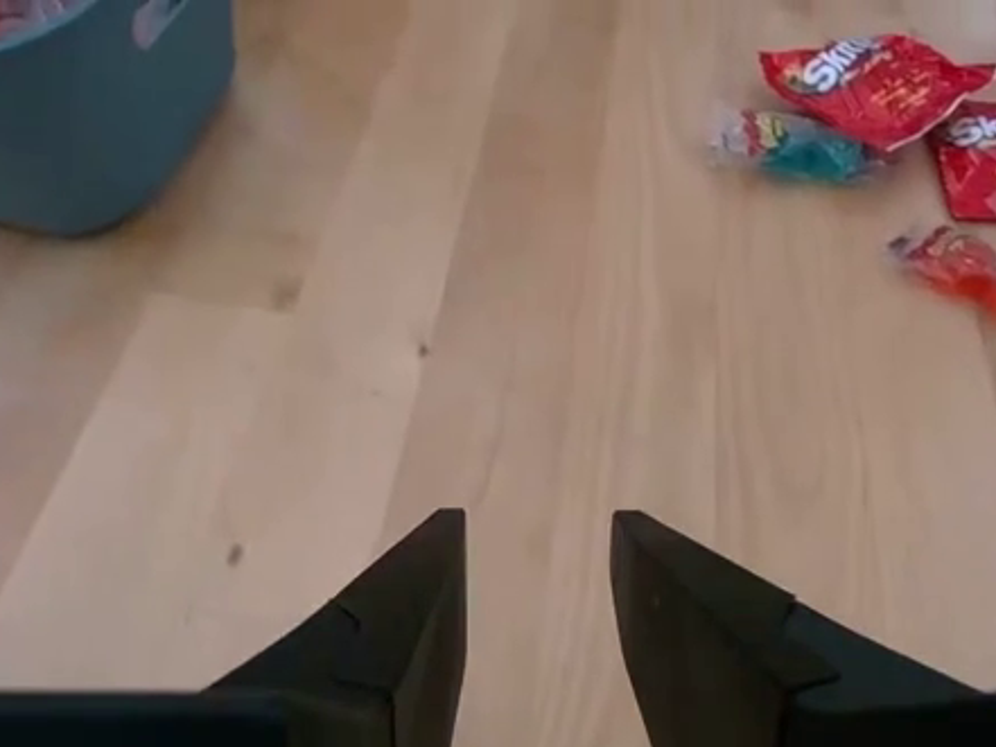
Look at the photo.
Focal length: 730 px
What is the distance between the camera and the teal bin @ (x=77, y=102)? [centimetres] 20.5 centimeters
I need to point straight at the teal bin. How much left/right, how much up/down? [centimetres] 12.6 centimeters left / 6.8 centimeters up
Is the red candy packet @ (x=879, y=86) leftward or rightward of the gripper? right
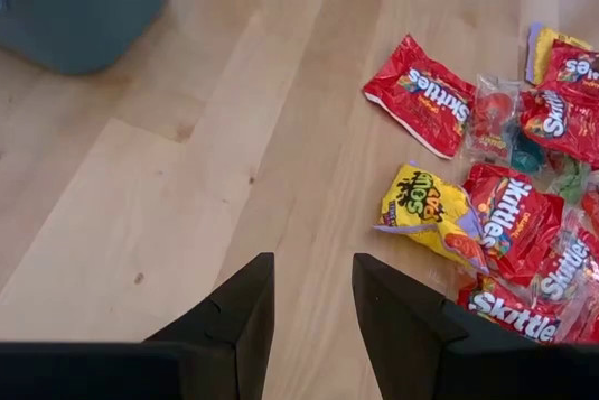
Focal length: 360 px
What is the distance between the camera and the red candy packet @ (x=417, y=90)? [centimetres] 27.2 centimeters
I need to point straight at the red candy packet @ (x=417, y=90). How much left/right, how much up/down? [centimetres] 8.7 centimeters right / 4.4 centimeters up
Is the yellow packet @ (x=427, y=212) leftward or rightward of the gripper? right
